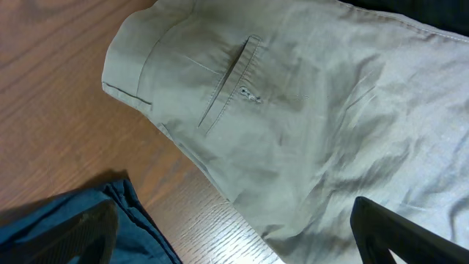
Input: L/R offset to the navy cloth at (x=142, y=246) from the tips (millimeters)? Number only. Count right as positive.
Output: -112
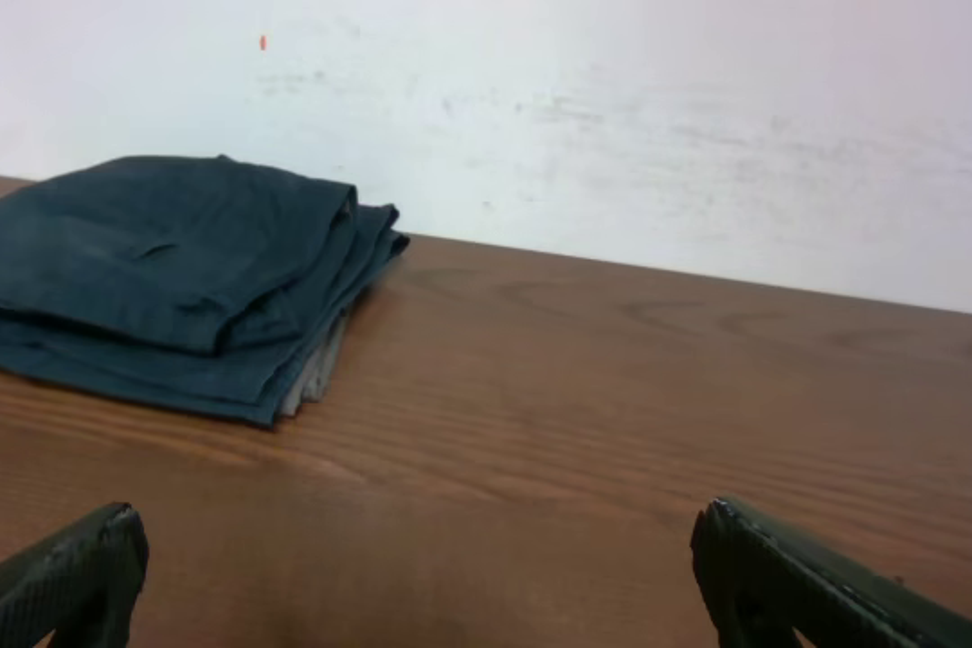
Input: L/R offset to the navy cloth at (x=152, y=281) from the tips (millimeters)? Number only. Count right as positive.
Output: -164
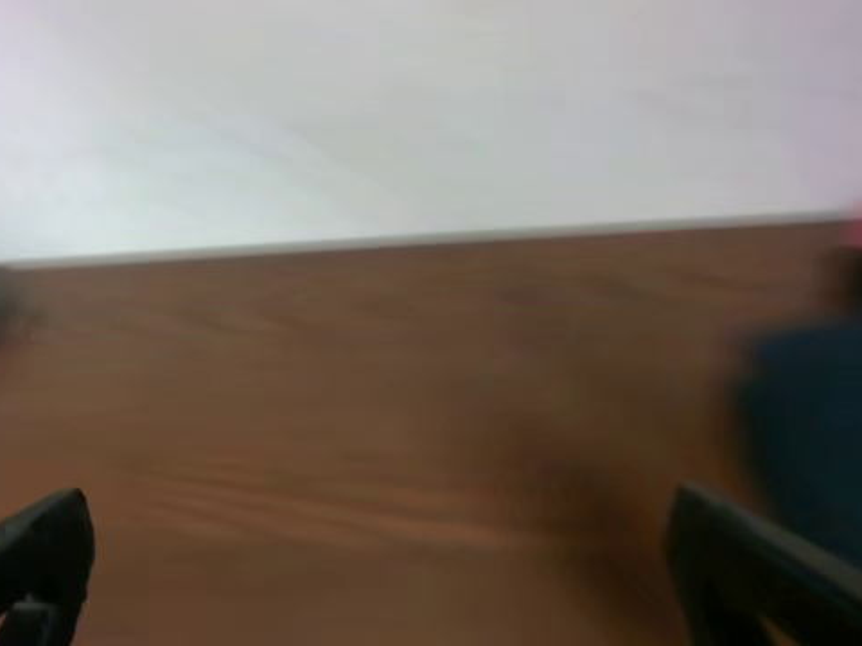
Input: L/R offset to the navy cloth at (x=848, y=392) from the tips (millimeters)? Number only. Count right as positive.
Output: 325
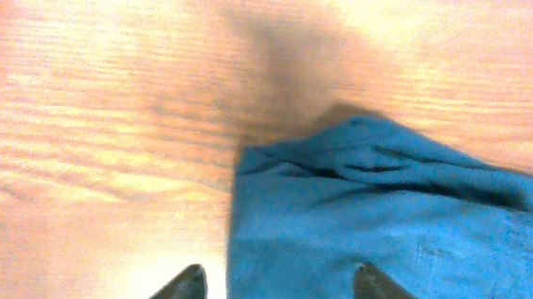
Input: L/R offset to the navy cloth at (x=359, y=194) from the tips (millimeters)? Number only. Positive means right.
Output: 65
